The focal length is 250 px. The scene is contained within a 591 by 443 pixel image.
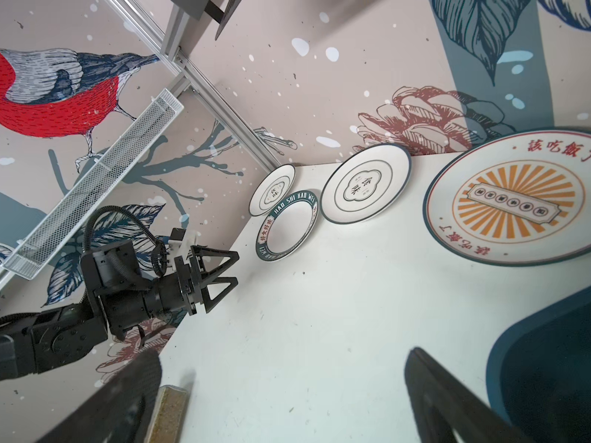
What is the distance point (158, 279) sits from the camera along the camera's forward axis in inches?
15.81

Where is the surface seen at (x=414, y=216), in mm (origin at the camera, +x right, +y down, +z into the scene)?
(175, -8, 375)

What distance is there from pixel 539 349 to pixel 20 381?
89.5 cm

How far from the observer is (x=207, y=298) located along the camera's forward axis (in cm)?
46.7

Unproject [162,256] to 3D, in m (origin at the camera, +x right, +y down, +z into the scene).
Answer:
(-0.241, 0.059, 0.439)

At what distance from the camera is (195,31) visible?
1.733 ft

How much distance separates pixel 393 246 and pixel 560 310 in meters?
0.200

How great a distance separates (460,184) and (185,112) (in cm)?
65.4

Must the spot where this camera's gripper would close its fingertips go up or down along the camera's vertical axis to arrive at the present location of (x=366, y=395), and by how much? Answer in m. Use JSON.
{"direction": "down", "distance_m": 0.132}

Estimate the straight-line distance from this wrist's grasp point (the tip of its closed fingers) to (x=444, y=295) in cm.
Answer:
26.4

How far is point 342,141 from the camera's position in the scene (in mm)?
555

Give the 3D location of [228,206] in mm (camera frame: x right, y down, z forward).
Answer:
(-211, -44, 765)

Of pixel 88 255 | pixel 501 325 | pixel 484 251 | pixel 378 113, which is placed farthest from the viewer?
pixel 378 113

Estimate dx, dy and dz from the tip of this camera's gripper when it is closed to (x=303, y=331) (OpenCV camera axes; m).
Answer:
(0.017, 0.108, 0.289)

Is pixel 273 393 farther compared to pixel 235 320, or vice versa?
pixel 235 320

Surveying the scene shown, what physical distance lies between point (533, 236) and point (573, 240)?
28mm

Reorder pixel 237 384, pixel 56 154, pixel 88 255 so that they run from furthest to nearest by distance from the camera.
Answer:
1. pixel 56 154
2. pixel 237 384
3. pixel 88 255

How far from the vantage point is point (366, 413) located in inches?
10.73

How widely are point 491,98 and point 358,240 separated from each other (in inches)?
9.73

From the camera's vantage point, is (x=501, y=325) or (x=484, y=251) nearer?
(x=501, y=325)

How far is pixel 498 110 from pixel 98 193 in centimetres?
74.0

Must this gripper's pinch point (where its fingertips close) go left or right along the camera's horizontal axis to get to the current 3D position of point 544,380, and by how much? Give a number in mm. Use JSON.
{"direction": "right", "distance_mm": 187}

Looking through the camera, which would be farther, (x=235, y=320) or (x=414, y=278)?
(x=235, y=320)

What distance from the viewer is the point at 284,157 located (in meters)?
0.757

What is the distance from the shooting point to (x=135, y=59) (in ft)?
1.913

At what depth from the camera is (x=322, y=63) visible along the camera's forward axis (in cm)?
42.7

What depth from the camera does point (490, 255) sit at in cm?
27.4
